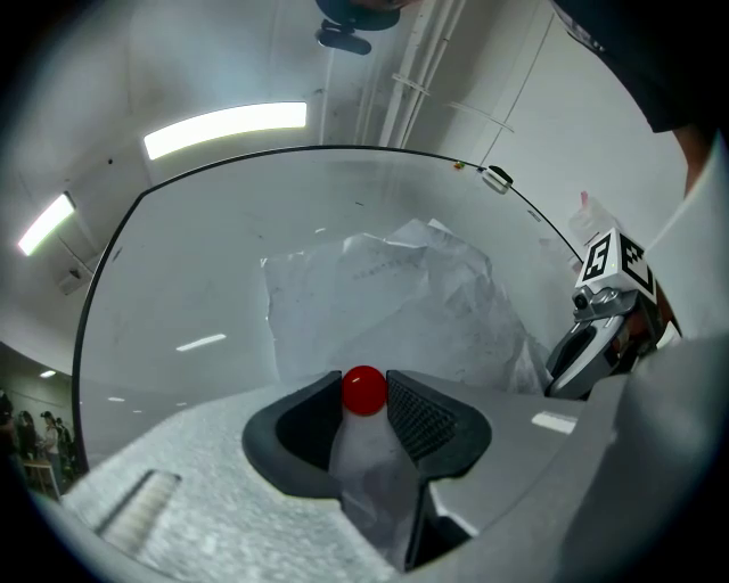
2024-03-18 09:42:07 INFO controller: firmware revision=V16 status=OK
Query: the spot at pixel (355, 163) or the spot at pixel (285, 375) nearer to camera
Answer in a sentence.
Result: The nearer one is the spot at pixel (285, 375).
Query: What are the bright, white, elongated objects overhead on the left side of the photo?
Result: Ceiling lights
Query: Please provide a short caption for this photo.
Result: Wrist-camera view of a gripper at a white work surface
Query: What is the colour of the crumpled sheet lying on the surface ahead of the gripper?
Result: The crumpled sheet is white.
Query: how far away is the spot @ (365, 389) from the camera in this shot
Tell me briefly.
Result: Looks like 0.099 m.
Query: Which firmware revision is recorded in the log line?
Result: The recorded firmware revision is V16.
